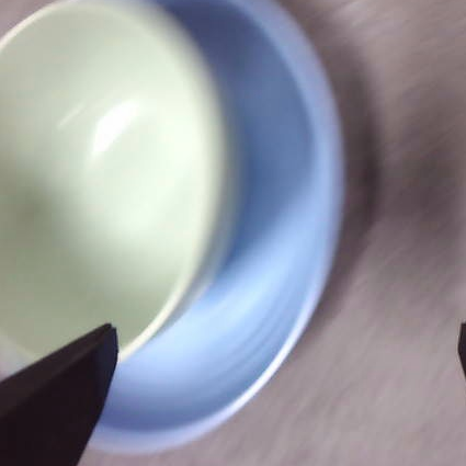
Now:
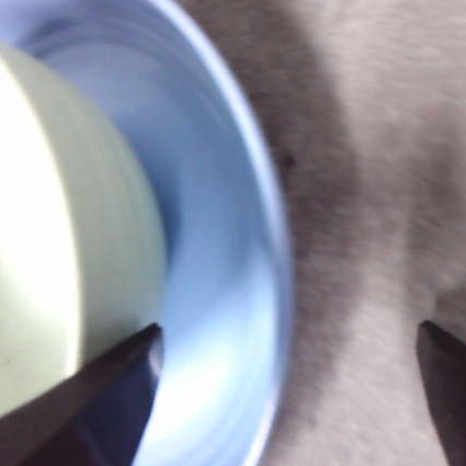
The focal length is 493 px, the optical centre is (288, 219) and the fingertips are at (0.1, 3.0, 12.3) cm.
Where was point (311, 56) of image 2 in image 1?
[346, 48]
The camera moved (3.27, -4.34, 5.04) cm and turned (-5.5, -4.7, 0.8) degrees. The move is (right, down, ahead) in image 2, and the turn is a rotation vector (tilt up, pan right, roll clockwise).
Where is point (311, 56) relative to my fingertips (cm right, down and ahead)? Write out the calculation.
Match in image 1: (346, 48)
Lens distortion: small
Corrected for the turn = (346, 48) rotated by (5.5, 4.7, -0.8) degrees = (388, -11)
Disparity in x = 388 - 311 = 77 px
Pixels from centre = 388 - 288 = 100 px
Depth = (focal length * move right - pixels from centre * move ahead) / disparity = (493 * 3.27 - 100 * 5.04) / 77 = (1612.11 - 504) / 77 = 1108.11 / 77 = 14.4 cm
Right of the camera = (x - centre x) * depth / focal length = (311 - 288) * 14.4 / 493 = 0.7 cm
Down from the camera = (y - centre y) * depth / focal length = (56 - 219) * 14.4 / 493 = -4.8 cm
Offset = (right, down, depth) - fingertips = (0.7, -4.8, 14.4) - (0.1, 3.0, 12.3) = (0.6, -7.8, 2.1) cm
If I closed now, would that point be between the fingertips? no
